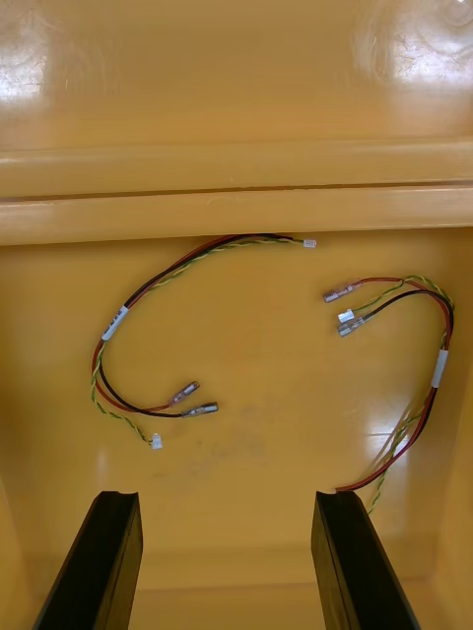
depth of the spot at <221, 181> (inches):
5.3
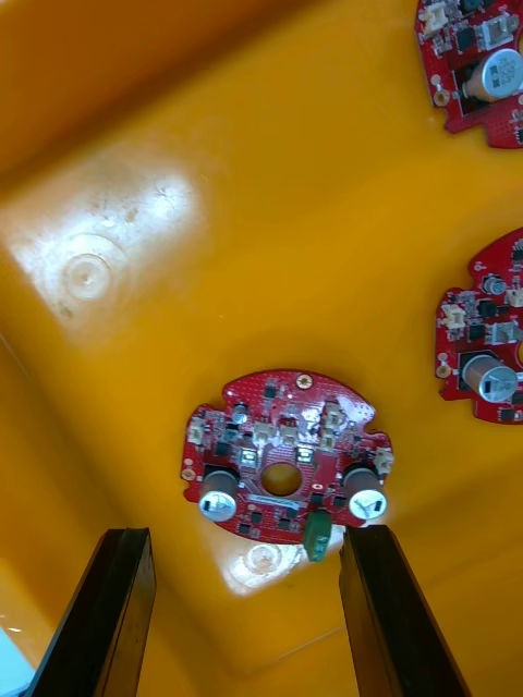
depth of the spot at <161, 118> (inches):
6.8
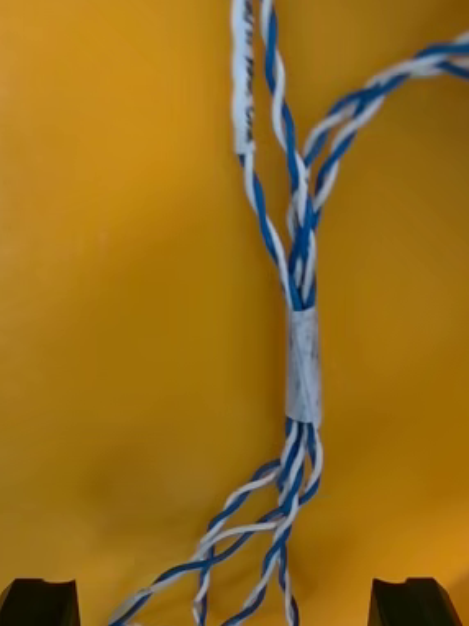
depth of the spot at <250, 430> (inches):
4.4
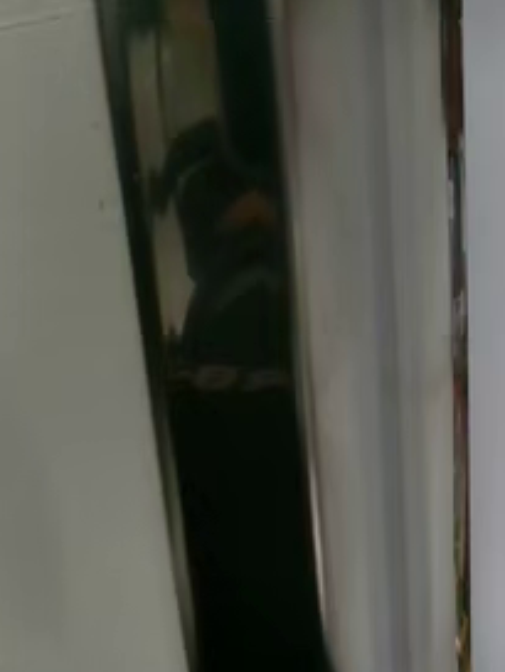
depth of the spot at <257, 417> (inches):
2.6
